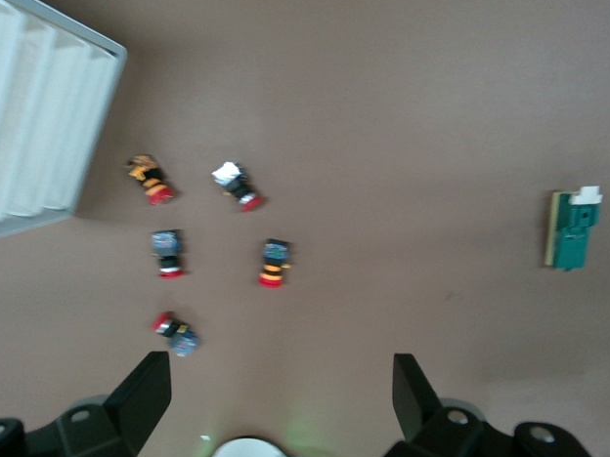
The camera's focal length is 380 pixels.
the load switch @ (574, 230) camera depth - 0.581 m.
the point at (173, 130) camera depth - 0.596 m.
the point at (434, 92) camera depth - 0.578 m.
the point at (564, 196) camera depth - 0.578 m.
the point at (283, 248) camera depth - 0.605 m.
